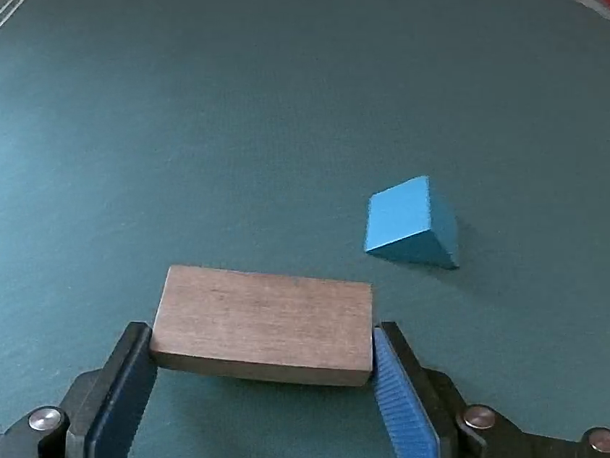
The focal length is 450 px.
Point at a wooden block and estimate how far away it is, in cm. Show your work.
Location: (265, 327)
Edges: (156, 316), (371, 337)
Size in the image = √((371 − 156)² + (337 − 316)²) = 216 px
Physical size ≈ 5.7 cm
Depth = focal length × physical size ÷ size in the image = 450 × 5.7 ÷ 216 = 11.9 cm
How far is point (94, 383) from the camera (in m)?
0.09
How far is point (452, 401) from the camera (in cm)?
7.9
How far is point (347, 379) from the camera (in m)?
0.11
